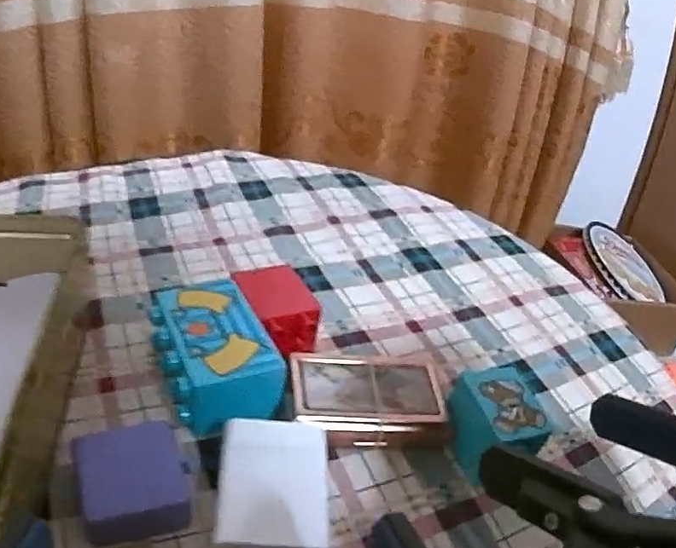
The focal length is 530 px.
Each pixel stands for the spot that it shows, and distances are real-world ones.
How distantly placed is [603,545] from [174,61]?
55.9cm

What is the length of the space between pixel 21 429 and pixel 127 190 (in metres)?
0.25

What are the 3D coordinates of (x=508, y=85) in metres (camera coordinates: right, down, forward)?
(0.263, -0.286, 0.719)

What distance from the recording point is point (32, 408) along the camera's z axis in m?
0.15

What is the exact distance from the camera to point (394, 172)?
0.82 m

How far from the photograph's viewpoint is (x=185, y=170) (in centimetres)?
39.4

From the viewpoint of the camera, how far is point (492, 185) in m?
0.80

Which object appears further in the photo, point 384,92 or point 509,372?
point 384,92

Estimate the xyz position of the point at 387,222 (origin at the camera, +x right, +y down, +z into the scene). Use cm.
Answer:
(3.6, -3.8, 37.4)

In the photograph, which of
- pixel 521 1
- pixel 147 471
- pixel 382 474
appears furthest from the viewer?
pixel 521 1

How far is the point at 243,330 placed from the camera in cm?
21.6

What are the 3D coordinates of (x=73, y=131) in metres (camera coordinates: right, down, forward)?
(-0.277, -0.170, 0.510)

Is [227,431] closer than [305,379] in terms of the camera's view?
Yes

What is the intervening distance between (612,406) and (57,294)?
23.0cm

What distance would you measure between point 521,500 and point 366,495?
0.236 ft

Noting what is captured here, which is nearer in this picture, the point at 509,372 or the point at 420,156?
the point at 509,372

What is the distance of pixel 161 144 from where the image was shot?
1.837 feet

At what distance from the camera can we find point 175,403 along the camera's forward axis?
0.21 metres

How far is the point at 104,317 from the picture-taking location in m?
0.25

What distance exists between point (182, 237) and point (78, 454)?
18.8cm

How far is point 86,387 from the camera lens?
21.1 cm

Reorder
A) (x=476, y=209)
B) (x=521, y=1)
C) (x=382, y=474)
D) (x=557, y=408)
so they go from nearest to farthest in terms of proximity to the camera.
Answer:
(x=382, y=474) < (x=557, y=408) < (x=521, y=1) < (x=476, y=209)

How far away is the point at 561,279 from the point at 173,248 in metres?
0.27
